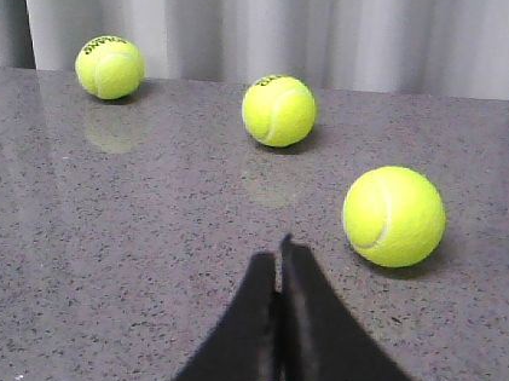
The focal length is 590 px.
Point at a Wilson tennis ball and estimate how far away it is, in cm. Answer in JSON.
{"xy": [110, 64], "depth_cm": 60.3}
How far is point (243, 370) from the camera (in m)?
0.07
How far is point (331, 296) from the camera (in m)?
0.09
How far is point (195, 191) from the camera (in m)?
0.48
